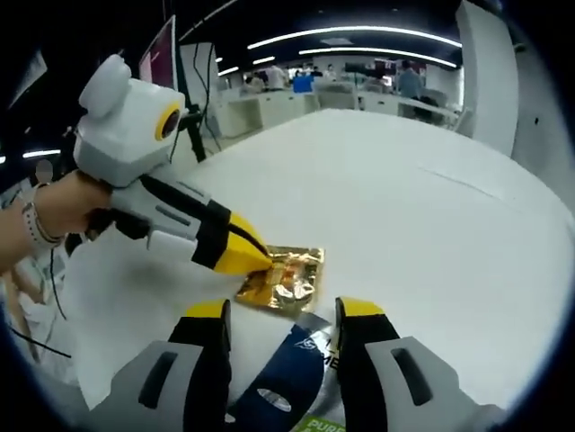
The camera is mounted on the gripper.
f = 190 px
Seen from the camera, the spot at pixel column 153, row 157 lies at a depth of 107 mm.
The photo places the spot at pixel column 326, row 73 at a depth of 3748 mm.
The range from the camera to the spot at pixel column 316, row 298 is 137 mm.
